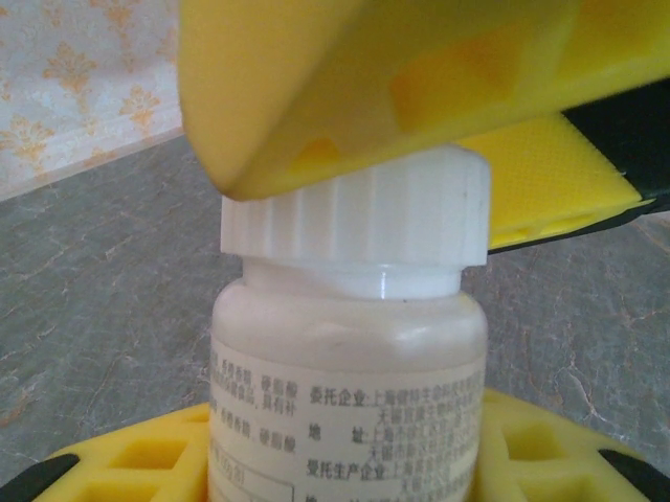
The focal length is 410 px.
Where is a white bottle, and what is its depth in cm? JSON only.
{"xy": [350, 337], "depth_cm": 5.1}
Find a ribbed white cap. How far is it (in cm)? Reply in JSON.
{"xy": [412, 209], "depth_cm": 5.2}
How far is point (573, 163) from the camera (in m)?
0.081
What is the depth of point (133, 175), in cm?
49.0
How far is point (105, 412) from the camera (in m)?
0.270
